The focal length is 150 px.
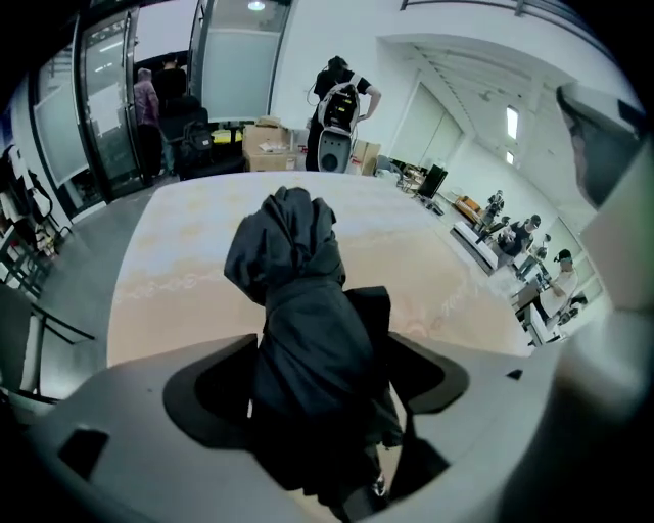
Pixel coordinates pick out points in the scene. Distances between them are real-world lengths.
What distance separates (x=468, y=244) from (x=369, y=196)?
152.5 cm

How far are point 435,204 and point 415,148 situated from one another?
1604 mm

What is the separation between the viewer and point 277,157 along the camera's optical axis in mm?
1252

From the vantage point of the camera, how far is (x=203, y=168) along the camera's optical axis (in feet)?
2.986

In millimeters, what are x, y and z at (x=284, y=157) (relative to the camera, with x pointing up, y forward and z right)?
(985, 1283, -397)

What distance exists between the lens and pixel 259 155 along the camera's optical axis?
3.859ft

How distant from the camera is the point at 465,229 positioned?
4.228 feet

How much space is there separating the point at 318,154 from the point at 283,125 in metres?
0.662

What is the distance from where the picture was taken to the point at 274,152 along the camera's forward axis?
1.290 m

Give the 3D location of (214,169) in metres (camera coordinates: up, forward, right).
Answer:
(0.709, 0.927, -0.863)

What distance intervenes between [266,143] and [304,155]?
0.436 metres

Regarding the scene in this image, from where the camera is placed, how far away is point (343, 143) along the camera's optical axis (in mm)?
1146

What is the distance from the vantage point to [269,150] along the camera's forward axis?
1.292m

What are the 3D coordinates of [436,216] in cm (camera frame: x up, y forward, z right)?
(117.3, 343.4, 288.2)

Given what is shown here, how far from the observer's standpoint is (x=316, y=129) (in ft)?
3.634

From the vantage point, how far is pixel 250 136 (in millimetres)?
1238
